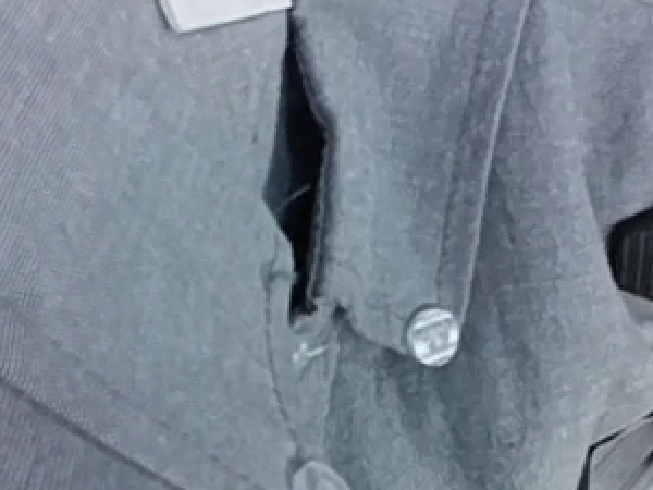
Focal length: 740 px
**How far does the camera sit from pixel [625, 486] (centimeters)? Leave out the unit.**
44.0

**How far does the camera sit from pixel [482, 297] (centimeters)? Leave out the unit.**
15.0

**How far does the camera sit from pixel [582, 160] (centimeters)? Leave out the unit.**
14.9

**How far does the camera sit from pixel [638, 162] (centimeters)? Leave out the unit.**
15.2

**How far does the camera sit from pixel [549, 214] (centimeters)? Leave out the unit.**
14.5

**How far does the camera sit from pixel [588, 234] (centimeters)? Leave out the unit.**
14.6

